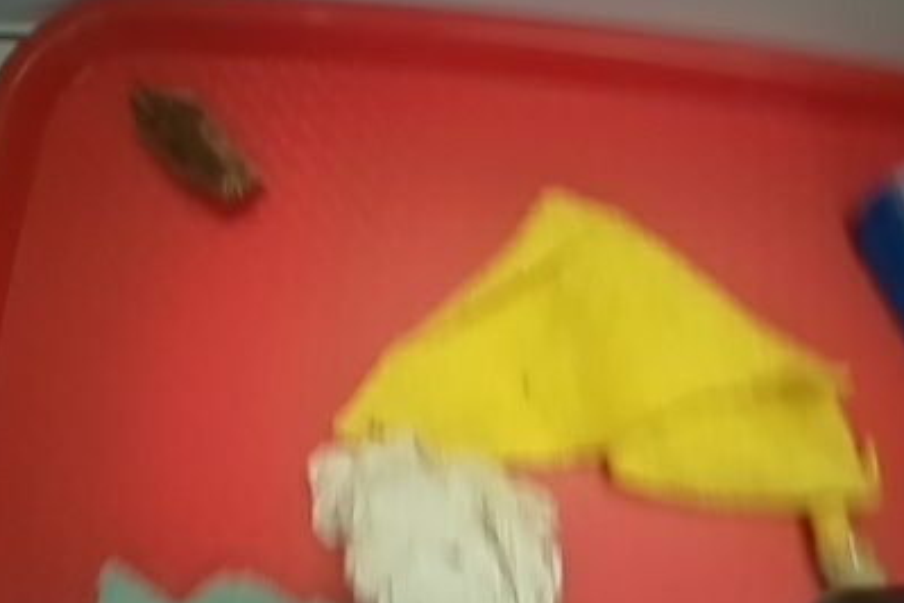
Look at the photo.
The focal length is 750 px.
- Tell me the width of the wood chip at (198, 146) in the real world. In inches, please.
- 0.9 inches
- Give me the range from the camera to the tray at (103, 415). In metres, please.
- 0.255 metres
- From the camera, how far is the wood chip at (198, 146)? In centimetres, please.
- 25.8 centimetres
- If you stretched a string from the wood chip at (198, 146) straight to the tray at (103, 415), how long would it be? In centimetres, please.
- 10.0 centimetres
